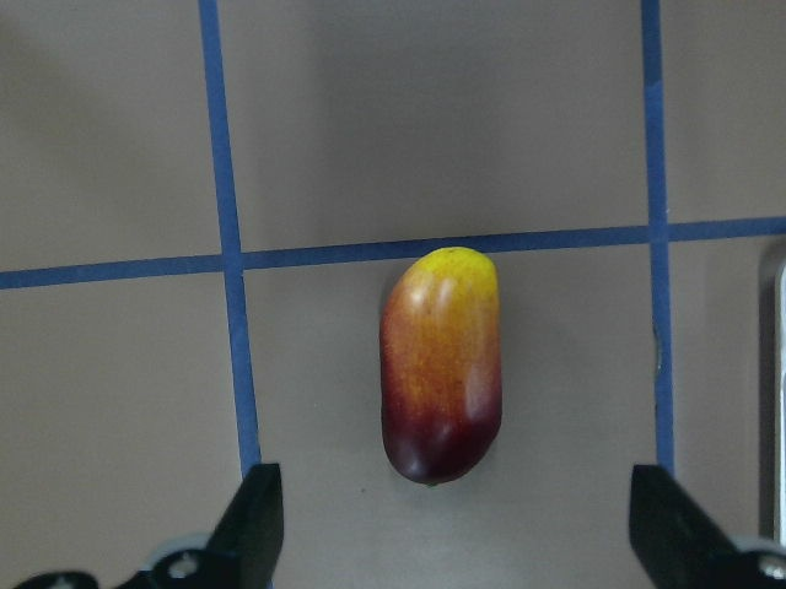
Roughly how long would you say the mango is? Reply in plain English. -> About 11.2 cm.
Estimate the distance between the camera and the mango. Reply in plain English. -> Estimated at 26.0 cm.
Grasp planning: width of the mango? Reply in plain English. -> Probably around 5.8 cm.
